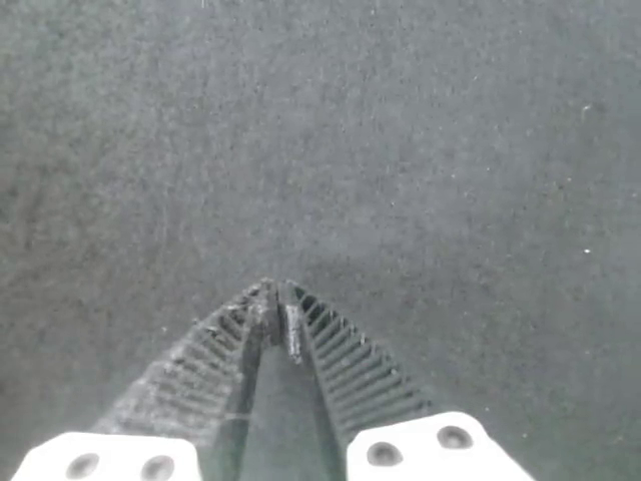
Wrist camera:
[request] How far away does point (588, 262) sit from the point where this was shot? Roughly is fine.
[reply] approximately 14 centimeters
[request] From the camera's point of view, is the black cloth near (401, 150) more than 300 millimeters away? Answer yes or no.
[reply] no
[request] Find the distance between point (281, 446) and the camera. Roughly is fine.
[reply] approximately 14 centimeters
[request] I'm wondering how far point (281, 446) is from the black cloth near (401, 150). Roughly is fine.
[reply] approximately 10 centimeters
